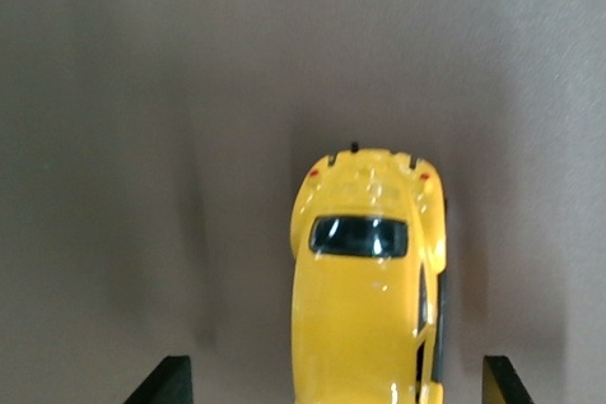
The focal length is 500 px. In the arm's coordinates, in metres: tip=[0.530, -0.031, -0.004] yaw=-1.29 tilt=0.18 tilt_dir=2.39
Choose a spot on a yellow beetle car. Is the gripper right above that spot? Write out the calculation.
Yellow beetle car: at (367, 231)
Where the gripper would land: (338, 365)
Gap right in the image ≈ 0.015 m
Gap up in the image ≈ 0.054 m
Image right, in the arm's axes = (cos(yaw), sin(yaw)) = (cos(-1.29), sin(-1.29)) = (0.277, -0.961)
Image up, in the arm's axes = (-sin(yaw), cos(yaw)) = (0.961, 0.277)
Move = gap right × image right + gap up × image up = 0.015 × (0.277, -0.961) + 0.054 × (0.961, 0.277) = (0.056, 0.001) m
Target = tip + move = (0.530, -0.031) + (0.056, 0.001) = (0.586, -0.030) m
Length of the move = √(0.056² + 0.001²) = 0.056 m
Lined up (within 0.02 m)? 0.056 ≥ 0.02, so no
